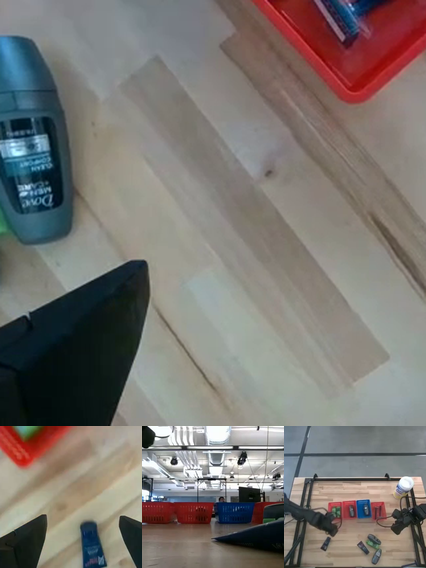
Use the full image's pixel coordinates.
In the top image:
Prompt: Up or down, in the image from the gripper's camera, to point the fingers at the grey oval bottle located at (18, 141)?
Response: up

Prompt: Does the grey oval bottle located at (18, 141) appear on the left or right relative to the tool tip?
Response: left

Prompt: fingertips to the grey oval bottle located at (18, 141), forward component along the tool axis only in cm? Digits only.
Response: 12.2

